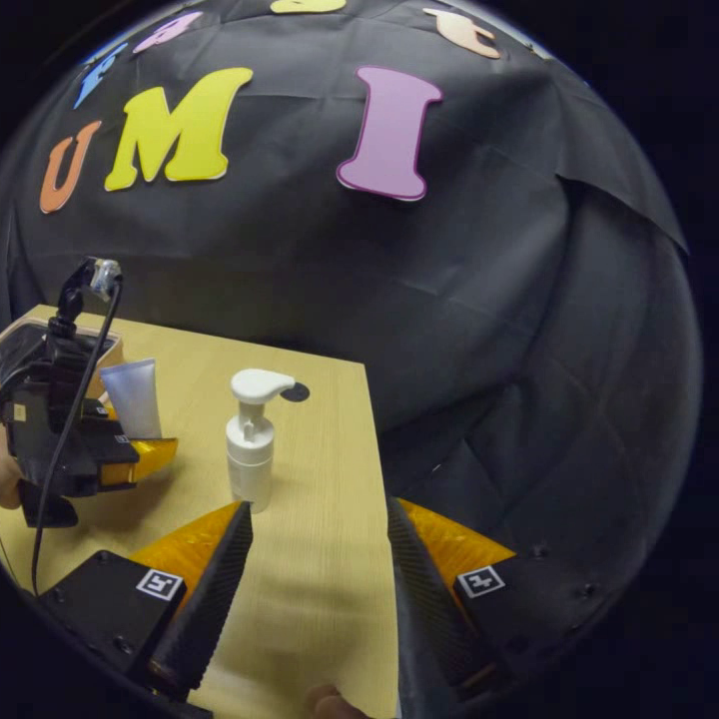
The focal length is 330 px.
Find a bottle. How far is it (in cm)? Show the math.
Location: (252, 449)
Edges: (224, 431), (273, 441)
Apparent size = √((273 - 224)² + (441 - 431)²) = 50 px
Real size ≈ 4.6 cm
Distance from the camera = focal length · real size / apparent size = 330 · 4.6 / 50 = 30.4 cm
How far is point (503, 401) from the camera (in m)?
0.779
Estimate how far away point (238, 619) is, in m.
0.241
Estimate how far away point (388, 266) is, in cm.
61.3
